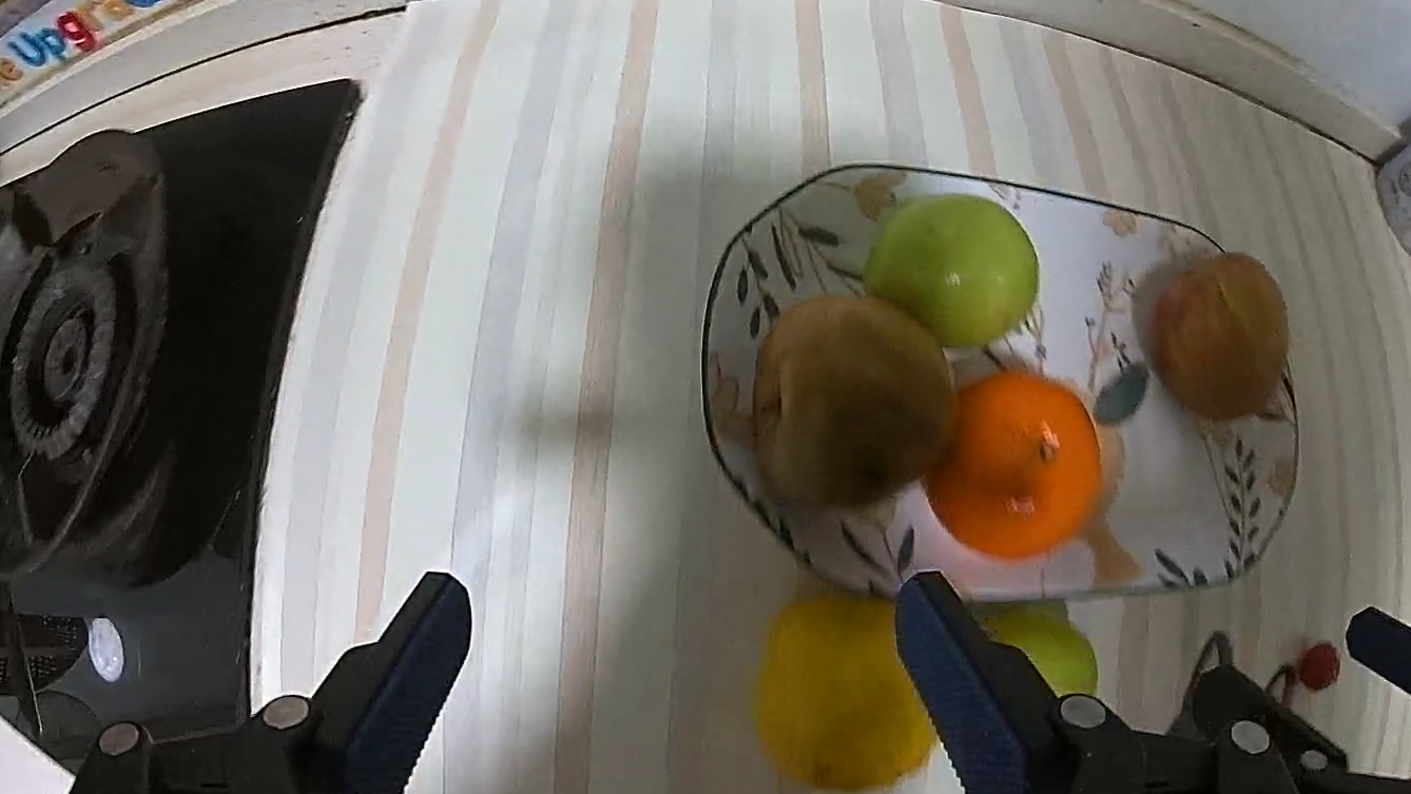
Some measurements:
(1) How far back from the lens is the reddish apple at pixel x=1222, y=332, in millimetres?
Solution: 176 millimetres.
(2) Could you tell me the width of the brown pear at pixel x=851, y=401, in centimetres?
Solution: 6.0 centimetres.
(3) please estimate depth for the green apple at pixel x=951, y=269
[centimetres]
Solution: 18.8 centimetres.
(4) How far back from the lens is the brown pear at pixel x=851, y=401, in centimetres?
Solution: 16.4 centimetres.
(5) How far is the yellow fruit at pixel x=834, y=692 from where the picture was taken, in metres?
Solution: 0.161 metres.
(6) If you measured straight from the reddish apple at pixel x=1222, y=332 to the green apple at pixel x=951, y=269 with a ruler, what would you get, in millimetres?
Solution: 117 millimetres.
